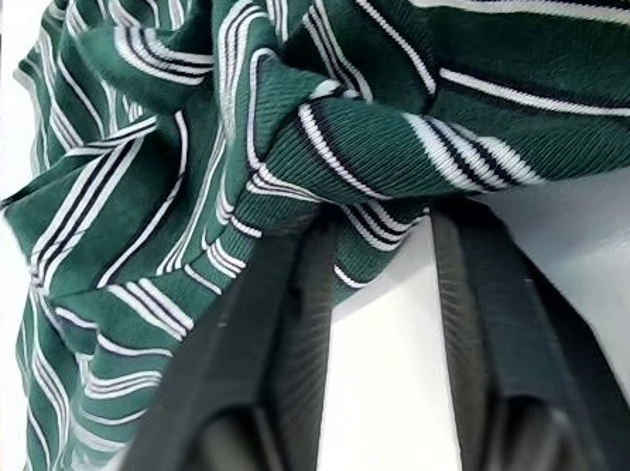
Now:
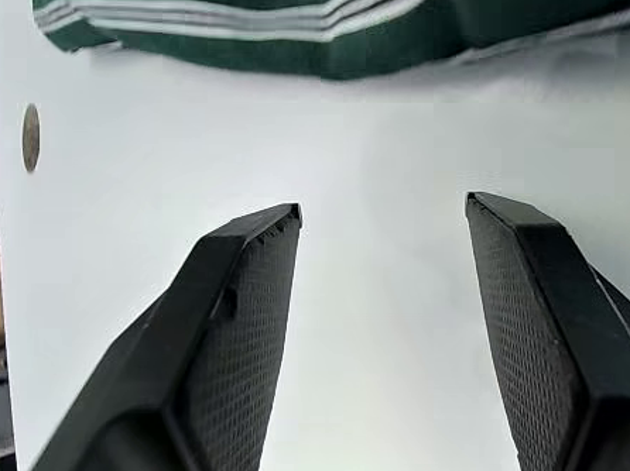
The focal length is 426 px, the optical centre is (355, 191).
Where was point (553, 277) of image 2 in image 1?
on the gripper
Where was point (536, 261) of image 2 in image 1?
on the gripper
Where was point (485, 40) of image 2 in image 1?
moved
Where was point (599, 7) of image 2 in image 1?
moved
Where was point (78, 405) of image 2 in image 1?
on the gripper
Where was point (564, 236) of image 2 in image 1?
on the gripper
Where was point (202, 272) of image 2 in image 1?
on the gripper
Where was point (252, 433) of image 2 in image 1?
on the gripper
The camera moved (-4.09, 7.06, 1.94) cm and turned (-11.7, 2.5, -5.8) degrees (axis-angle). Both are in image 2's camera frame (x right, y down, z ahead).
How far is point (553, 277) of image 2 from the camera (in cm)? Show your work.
Match in image 1: it moves with the camera, so can't triangulate
Depth ≈ 6.3 cm
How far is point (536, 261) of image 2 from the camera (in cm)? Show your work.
Match in image 1: it moves with the camera, so can't triangulate
Depth ≈ 6.6 cm
